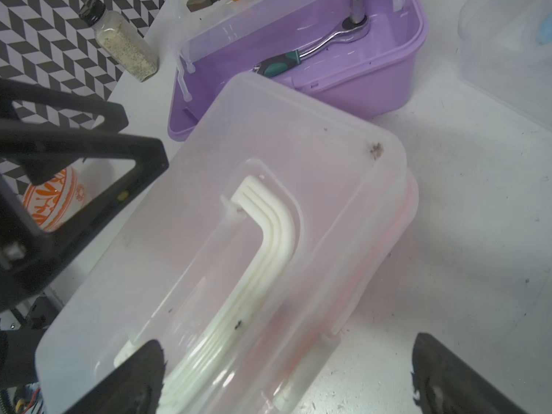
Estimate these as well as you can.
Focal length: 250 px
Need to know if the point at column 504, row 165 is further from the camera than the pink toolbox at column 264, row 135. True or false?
true
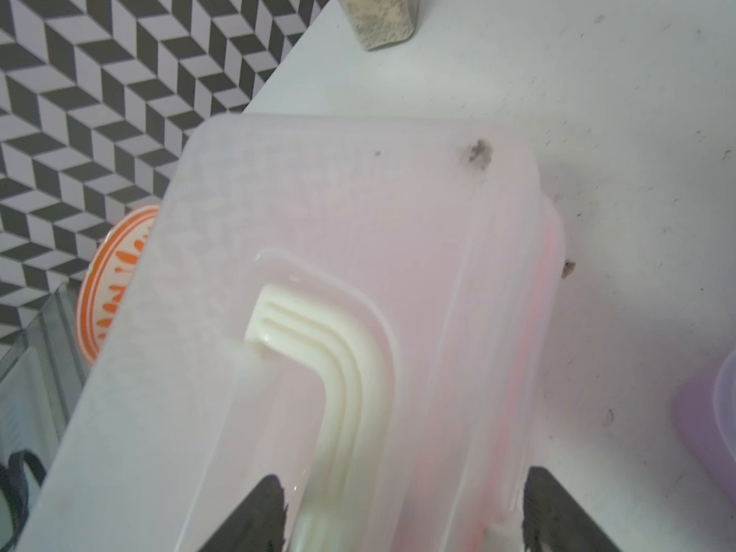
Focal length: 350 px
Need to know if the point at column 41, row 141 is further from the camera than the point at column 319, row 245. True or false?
true
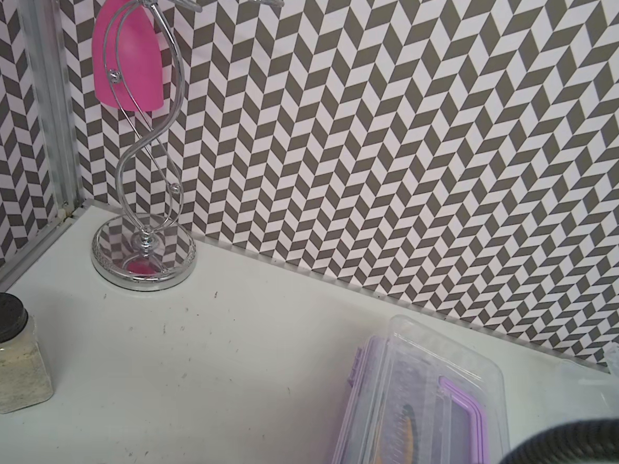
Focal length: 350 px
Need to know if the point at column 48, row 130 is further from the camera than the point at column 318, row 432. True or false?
true
